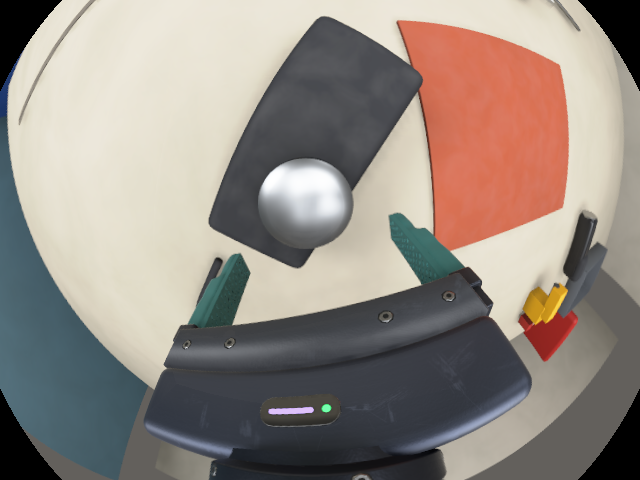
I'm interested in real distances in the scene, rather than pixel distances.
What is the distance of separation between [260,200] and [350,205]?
84 mm

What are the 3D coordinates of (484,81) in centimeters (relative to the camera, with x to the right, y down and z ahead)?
(26.9, -26.0, 20.2)

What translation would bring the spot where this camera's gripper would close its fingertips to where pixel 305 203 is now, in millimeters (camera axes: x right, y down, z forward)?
(-9, -37, 35)

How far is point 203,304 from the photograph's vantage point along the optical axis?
0.103m

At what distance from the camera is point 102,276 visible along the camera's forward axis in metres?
0.358

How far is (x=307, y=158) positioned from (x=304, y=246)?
86mm

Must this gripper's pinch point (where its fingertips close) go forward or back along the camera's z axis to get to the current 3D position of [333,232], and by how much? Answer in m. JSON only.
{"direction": "forward", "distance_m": 0.050}

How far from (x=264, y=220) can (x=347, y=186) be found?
0.084 m

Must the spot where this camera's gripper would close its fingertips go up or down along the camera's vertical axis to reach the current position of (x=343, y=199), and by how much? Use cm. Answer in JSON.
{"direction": "up", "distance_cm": 4.1}

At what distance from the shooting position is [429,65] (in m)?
0.202

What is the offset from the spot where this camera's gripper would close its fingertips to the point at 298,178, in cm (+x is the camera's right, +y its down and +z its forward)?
(-1.5, -5.7, 2.4)

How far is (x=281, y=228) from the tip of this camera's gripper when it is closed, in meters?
0.058

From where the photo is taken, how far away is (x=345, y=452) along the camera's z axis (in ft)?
0.081

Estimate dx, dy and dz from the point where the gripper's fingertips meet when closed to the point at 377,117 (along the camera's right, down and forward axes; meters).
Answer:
(0.058, -0.121, 0.022)

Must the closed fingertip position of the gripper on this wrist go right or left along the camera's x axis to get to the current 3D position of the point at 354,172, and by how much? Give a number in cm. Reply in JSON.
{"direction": "right", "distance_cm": 3.7}

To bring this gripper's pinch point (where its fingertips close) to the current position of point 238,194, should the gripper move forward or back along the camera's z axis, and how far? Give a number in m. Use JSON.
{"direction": "forward", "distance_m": 0.052}

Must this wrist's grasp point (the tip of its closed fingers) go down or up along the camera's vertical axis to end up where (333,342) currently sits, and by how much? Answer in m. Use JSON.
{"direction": "down", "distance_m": 0.024}

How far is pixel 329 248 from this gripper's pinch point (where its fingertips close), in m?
0.190

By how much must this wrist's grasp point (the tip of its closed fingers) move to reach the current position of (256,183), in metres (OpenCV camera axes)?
(-0.060, -0.060, 0.048)

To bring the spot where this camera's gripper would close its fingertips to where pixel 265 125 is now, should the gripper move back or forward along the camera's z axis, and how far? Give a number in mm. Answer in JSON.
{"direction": "forward", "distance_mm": 22}
